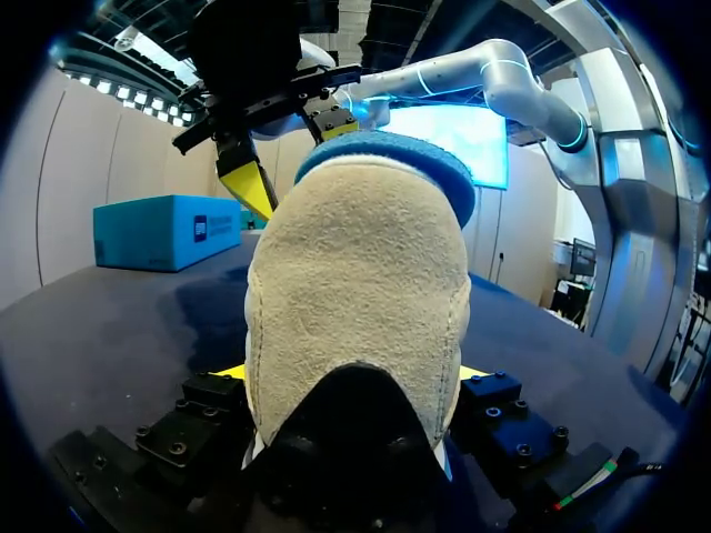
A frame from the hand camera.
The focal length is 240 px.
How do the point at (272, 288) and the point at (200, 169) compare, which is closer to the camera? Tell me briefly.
The point at (272, 288), I think.
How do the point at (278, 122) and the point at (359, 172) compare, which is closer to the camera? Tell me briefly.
The point at (359, 172), I think.
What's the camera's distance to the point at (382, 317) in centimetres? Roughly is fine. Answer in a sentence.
That's 6 cm.
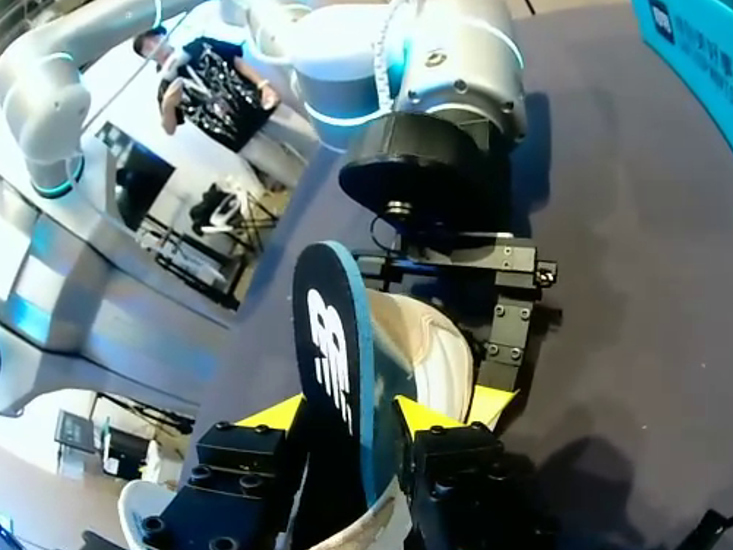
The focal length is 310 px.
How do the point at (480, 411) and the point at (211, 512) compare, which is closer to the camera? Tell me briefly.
The point at (211, 512), I think.
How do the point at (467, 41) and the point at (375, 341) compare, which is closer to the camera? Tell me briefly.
The point at (375, 341), I think.
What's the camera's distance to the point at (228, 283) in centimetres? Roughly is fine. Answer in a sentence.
That's 232 cm.
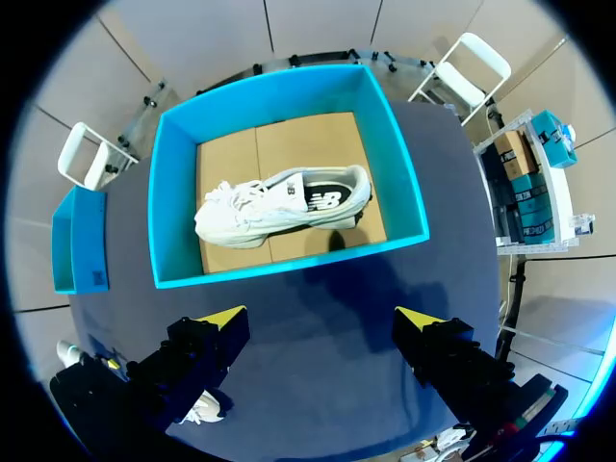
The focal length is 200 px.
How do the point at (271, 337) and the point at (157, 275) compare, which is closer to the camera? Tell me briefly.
The point at (157, 275), I think.
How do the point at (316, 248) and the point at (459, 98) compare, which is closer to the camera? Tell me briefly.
The point at (316, 248), I think.
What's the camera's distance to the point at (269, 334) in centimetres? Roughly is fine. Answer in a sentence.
That's 34 cm.
